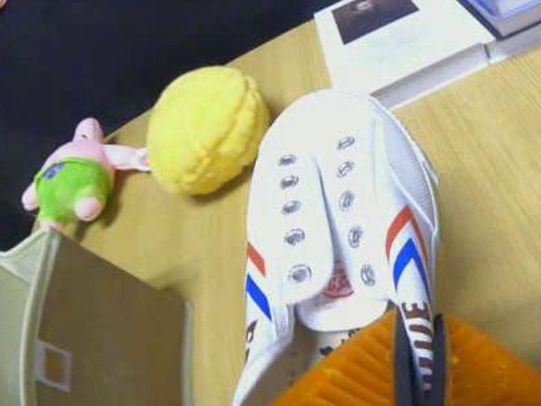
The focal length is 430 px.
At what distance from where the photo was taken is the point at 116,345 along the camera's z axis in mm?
317

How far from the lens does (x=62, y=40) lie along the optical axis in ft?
2.51

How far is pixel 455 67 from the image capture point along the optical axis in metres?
0.37

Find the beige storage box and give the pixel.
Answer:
(93,372)

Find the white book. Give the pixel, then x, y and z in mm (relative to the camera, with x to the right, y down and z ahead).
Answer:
(398, 27), at (138, -231, 444)

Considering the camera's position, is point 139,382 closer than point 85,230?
Yes

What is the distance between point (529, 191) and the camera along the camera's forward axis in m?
0.27

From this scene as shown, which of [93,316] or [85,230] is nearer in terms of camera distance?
[93,316]

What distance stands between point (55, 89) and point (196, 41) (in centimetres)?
36.7

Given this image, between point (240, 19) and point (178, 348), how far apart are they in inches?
24.87

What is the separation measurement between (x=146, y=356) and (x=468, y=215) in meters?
0.29

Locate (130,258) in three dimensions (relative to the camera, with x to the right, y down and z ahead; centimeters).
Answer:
(-18.4, 8.4, 54.0)

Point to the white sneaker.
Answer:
(338, 212)

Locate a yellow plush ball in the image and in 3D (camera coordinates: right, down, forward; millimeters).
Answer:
(208, 129), at (-64, -81, 432)

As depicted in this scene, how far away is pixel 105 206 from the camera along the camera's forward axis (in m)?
0.67

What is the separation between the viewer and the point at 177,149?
1.437 feet

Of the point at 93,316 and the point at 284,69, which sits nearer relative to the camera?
the point at 93,316

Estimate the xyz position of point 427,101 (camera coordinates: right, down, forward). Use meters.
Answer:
(0.149, -0.112, 0.389)

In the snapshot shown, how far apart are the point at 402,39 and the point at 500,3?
13.9 cm

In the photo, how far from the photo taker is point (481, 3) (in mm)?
333

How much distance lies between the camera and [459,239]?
0.948ft
